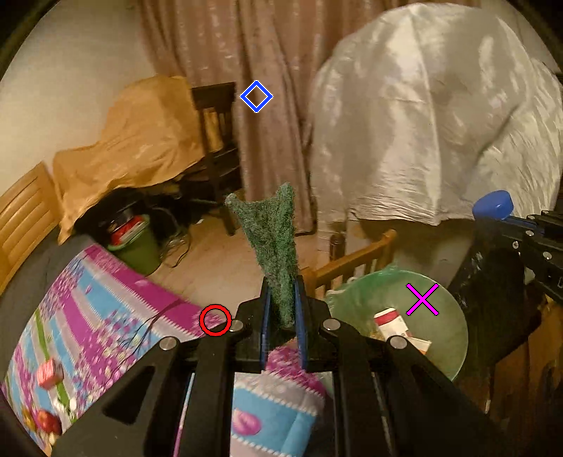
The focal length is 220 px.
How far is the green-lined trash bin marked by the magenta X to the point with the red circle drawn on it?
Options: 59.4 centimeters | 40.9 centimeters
40.9 centimeters
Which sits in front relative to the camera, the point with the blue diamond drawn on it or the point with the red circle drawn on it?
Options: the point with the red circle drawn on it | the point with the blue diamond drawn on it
the point with the red circle drawn on it
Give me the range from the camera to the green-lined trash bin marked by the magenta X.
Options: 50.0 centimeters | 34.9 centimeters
34.9 centimeters
